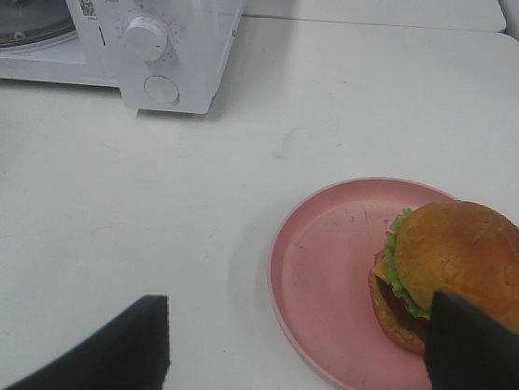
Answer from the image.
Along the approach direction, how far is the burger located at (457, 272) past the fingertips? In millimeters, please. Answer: 166 millimeters
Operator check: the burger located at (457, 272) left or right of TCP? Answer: Right
